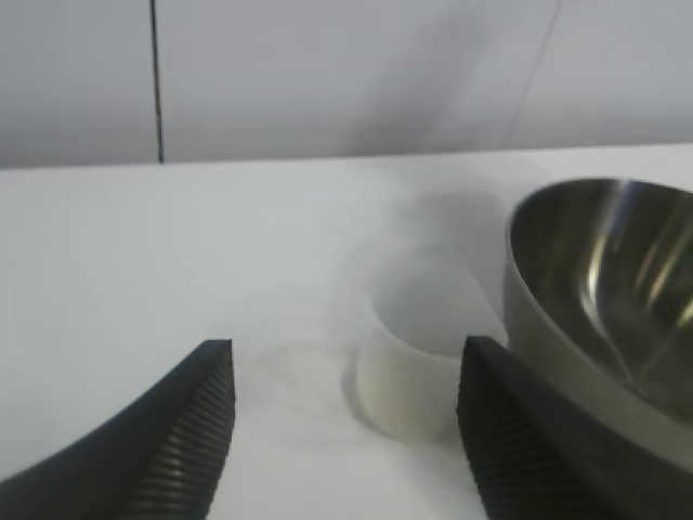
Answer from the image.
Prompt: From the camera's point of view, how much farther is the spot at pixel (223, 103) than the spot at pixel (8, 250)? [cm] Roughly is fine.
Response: 13 centimetres, approximately.

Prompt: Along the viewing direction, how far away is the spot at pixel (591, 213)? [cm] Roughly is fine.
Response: About 36 centimetres.

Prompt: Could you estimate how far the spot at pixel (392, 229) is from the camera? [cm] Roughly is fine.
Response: Roughly 45 centimetres from the viewpoint.

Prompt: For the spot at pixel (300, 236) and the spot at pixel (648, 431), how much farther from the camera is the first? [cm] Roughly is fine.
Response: Approximately 20 centimetres.

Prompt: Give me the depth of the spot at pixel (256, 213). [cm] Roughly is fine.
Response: Roughly 44 centimetres.

